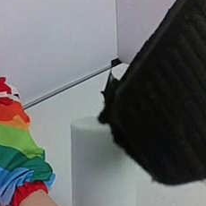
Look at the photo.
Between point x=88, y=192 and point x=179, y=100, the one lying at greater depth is point x=88, y=192.
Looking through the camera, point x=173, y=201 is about 41.9 cm away.
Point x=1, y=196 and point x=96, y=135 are 37.7 cm apart.
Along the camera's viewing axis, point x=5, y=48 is 65.8 cm out.
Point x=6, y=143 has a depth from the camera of 44.1 cm.
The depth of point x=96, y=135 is 7.0 cm.
